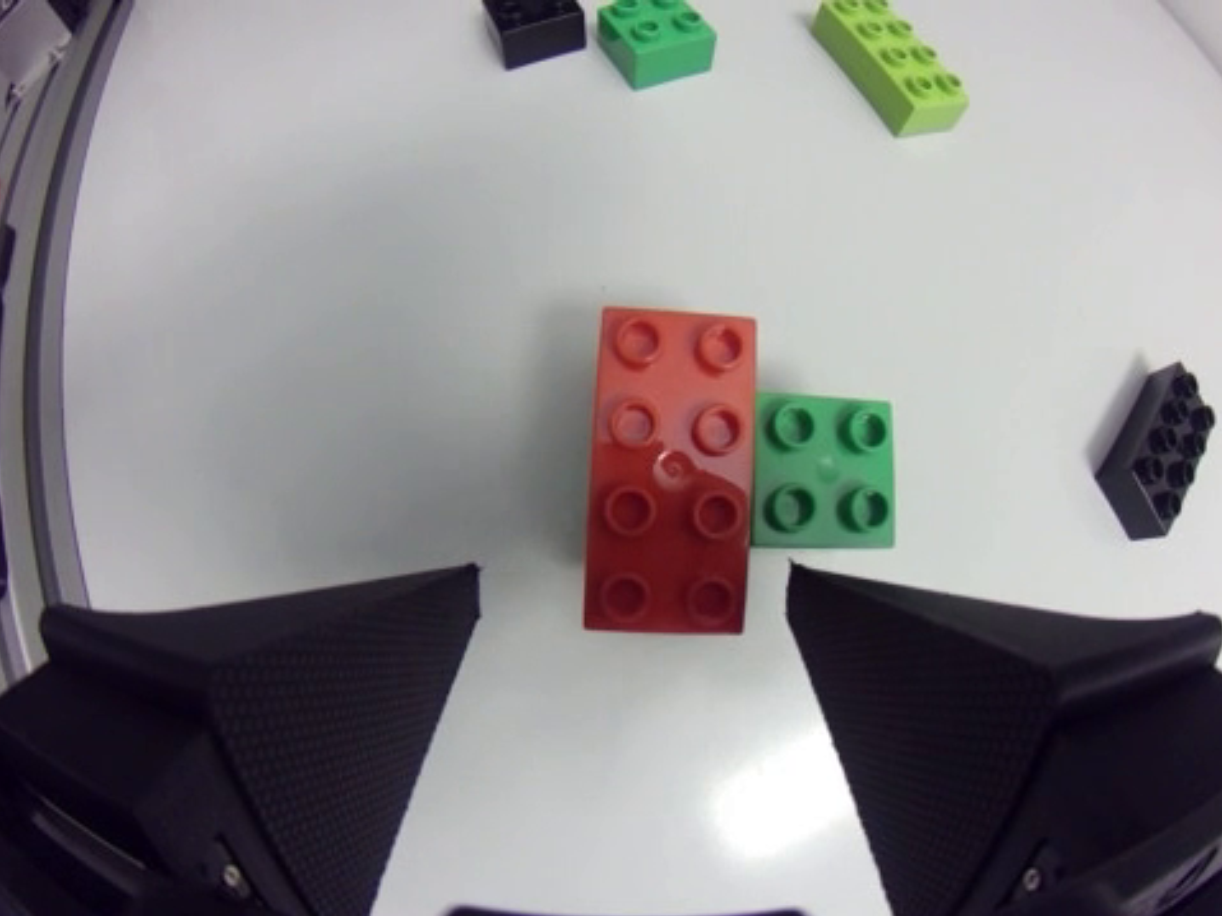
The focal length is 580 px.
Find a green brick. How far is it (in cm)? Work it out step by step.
Location: (830, 470)
Opposite edges: (822, 396), (822, 547)
Apparent size = 547 - 396 = 151 px
True size ≈ 3.1 cm
Depth = focal length · true size / apparent size = 580 · 3.1 / 151 = 11.9 cm
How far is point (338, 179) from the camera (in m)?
0.167
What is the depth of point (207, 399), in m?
0.149
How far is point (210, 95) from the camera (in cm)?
17.9
